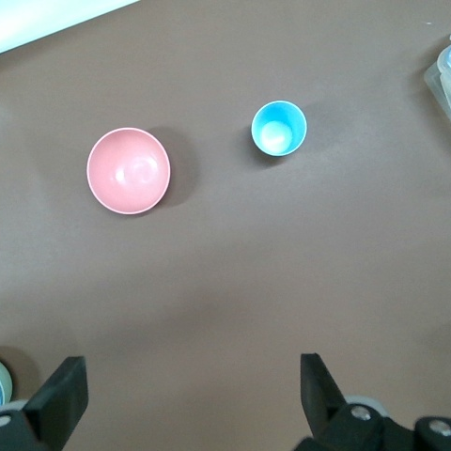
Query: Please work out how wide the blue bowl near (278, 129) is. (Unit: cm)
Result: 8.2cm.
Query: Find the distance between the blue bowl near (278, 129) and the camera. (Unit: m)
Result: 0.578m.
